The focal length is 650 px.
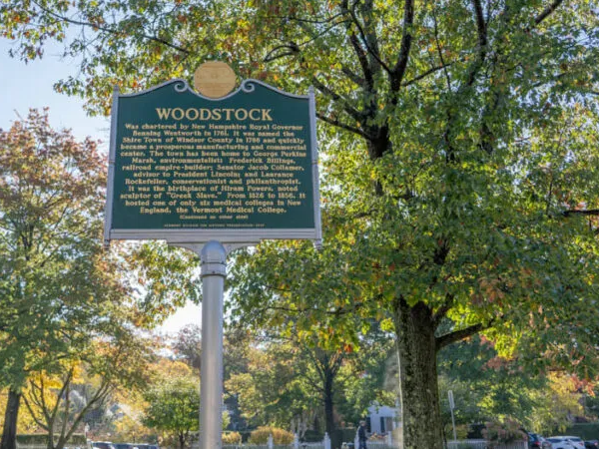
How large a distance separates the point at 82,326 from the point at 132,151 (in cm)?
2257

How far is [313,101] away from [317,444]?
1450 inches

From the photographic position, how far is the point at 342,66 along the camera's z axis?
13858 mm

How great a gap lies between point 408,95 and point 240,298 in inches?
192

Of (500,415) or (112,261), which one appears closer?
(112,261)

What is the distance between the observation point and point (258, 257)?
41.8 ft

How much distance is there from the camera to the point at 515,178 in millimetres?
12259

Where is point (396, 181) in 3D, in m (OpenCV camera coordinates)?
(1.67, -0.76, 11.38)

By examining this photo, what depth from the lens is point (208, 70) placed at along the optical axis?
7733mm

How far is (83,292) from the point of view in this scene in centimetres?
2684

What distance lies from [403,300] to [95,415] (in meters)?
71.7

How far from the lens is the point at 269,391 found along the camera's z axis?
4338 centimetres

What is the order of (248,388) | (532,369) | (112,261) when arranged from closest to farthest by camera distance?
(532,369) → (112,261) → (248,388)

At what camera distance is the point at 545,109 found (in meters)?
11.3

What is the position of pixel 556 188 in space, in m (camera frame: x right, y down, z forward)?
(4.72, -0.69, 12.31)

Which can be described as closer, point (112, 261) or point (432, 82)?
point (432, 82)

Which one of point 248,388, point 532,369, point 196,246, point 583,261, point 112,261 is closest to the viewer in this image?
point 196,246

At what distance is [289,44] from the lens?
43.4 ft

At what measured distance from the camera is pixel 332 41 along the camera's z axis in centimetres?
1223

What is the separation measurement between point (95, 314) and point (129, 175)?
2220 cm

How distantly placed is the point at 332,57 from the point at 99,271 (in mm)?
18272

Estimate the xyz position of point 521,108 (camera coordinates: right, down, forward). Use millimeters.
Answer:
(3626, -1913, 10827)

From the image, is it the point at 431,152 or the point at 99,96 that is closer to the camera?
the point at 431,152
